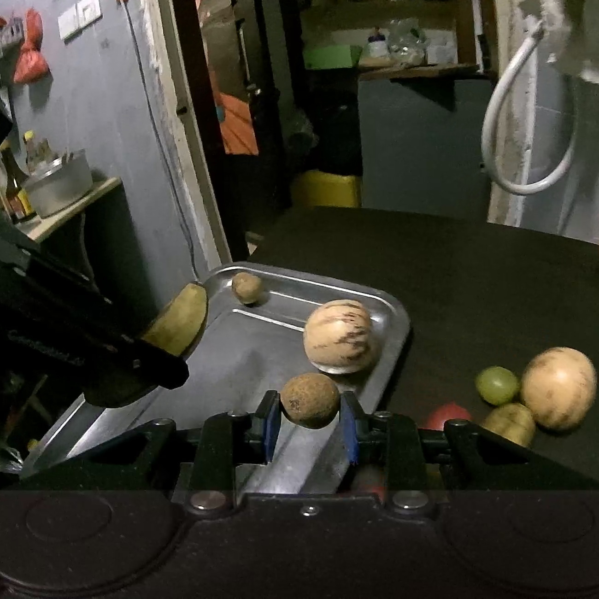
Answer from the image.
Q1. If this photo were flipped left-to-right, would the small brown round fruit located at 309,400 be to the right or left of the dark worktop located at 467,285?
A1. right

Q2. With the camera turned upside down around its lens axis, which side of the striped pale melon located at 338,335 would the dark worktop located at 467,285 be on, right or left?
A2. left

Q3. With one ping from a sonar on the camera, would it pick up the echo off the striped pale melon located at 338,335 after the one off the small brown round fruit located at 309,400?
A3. yes

